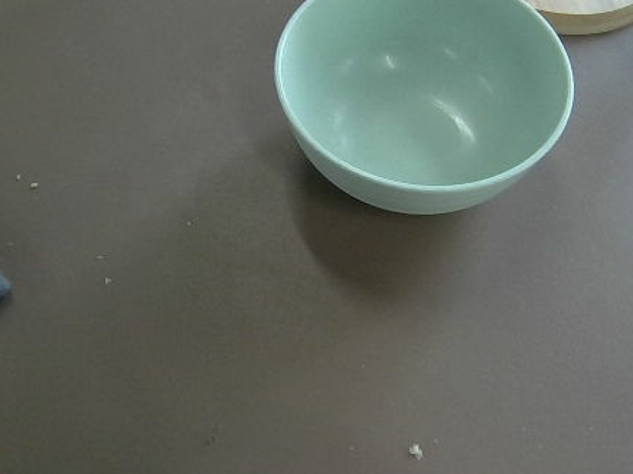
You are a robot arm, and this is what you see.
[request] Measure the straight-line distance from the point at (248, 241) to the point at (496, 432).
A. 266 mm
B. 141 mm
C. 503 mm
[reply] B
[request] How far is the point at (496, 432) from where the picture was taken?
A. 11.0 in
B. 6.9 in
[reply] A
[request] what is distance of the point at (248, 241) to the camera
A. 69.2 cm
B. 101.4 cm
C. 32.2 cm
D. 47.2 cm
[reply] C
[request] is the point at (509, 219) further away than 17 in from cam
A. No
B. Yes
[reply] A
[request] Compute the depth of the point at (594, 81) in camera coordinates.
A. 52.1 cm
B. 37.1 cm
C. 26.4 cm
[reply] B
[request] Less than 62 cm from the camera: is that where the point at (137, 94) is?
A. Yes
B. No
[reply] A
